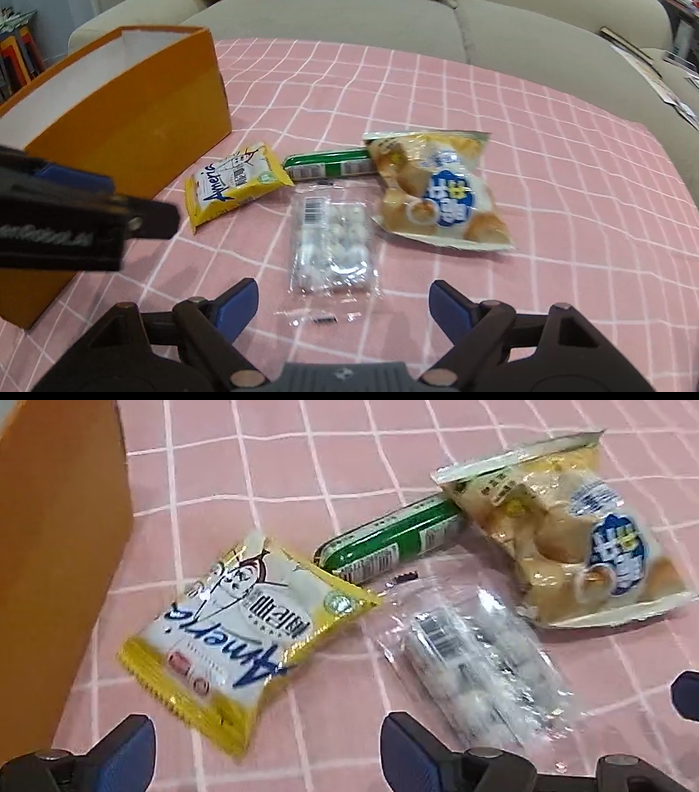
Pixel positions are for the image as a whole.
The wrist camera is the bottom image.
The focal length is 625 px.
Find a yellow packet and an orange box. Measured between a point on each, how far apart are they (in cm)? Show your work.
Yellow packet: pixel (248, 630), depth ~ 24.1 cm
Orange box: pixel (14, 539), depth ~ 17.7 cm
Offset across the image ~ 7.6 cm
Depth offset = 24.1 - 17.7 = 6.4 cm
Distance = sqrt(offset across the image**2 + depth offset**2) = sqrt(7.6**2 + 6.4**2) = 9.9 cm
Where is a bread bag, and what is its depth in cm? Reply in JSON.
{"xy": [573, 539], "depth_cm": 25.1}
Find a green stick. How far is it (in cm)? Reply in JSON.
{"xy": [389, 539], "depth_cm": 27.3}
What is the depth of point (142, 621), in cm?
26.4
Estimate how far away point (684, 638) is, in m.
0.260
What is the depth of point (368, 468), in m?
0.326
